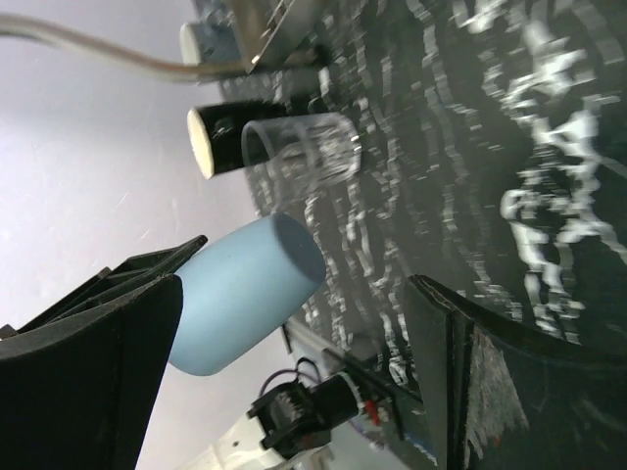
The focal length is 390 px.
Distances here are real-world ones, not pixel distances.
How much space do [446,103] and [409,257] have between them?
142 millimetres

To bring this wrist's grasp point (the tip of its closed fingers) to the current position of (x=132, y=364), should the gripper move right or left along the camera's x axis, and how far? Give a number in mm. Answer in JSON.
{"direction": "left", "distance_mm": 41}

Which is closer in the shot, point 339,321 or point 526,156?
point 526,156

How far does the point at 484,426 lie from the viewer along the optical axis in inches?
3.34

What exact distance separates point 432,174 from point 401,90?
0.068 m

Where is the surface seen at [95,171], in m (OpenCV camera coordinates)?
(-0.385, -0.118, 0.674)

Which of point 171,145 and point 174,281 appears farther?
point 171,145

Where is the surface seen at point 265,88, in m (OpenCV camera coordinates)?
(-0.065, -0.201, 0.516)

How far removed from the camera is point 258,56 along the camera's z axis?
0.338 metres

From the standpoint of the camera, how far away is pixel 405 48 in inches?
10.71

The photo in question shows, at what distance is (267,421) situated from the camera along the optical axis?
0.487 meters

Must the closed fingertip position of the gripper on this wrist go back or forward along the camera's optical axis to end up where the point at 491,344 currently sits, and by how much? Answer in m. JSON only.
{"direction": "back", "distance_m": 0.067}

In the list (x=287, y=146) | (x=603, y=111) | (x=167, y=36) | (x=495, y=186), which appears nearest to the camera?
(x=603, y=111)

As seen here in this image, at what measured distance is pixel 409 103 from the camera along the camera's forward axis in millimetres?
285

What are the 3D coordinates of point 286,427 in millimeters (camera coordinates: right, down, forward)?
(-34, 233, 472)

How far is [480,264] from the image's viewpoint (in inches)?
10.74

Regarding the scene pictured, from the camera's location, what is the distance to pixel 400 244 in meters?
0.354

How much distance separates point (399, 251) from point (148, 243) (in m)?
0.528

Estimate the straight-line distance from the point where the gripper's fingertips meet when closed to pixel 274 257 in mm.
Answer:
70

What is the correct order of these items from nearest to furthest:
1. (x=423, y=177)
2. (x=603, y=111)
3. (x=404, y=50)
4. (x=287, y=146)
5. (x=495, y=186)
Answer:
(x=603, y=111), (x=495, y=186), (x=404, y=50), (x=423, y=177), (x=287, y=146)

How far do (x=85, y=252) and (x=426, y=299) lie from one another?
2.317 feet

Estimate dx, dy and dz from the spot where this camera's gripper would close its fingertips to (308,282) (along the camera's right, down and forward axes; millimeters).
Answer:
(5, 9, 74)

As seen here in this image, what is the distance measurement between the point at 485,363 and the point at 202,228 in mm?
720

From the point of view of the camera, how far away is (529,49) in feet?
0.642

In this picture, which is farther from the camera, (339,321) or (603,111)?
(339,321)

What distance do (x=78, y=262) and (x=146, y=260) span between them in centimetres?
48.1

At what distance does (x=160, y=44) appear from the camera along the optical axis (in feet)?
2.303
